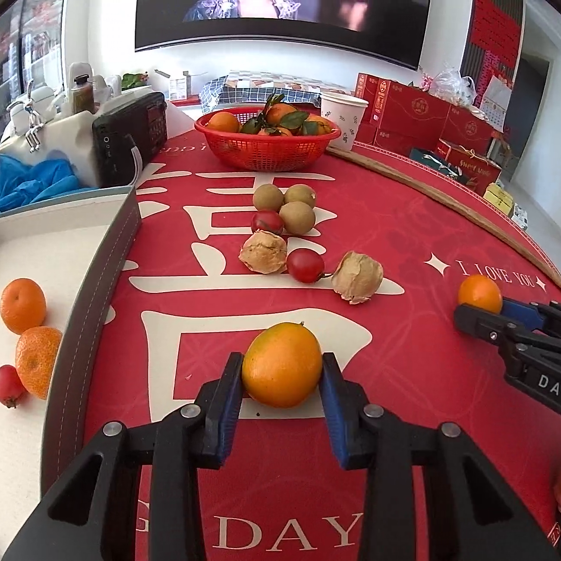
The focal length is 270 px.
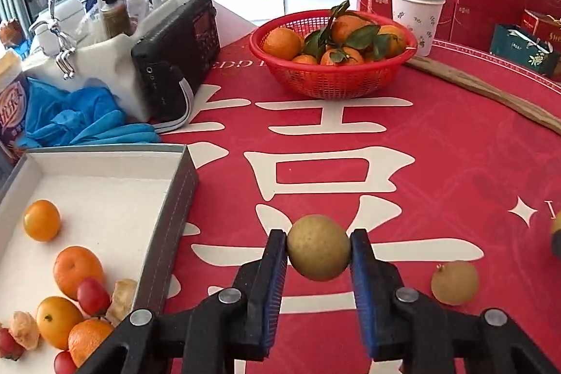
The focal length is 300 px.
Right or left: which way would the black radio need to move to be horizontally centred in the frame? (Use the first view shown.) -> Right
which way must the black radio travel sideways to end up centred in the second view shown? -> Right
